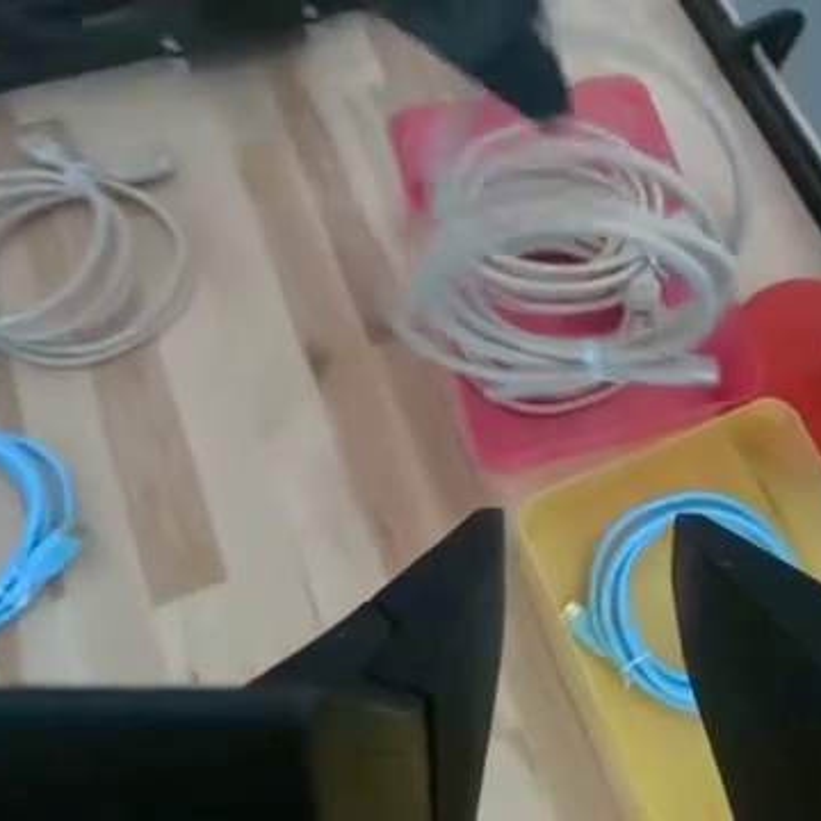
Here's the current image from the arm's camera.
- how much left or right till im lined up with the yellow tray at column 744, row 457
I need it in cm.
= right 14.1
- Forward gap along the gripper's pointing direction between gripper tips and the yellow tray at column 744, row 457, in cm? Just the number.
= 36.6
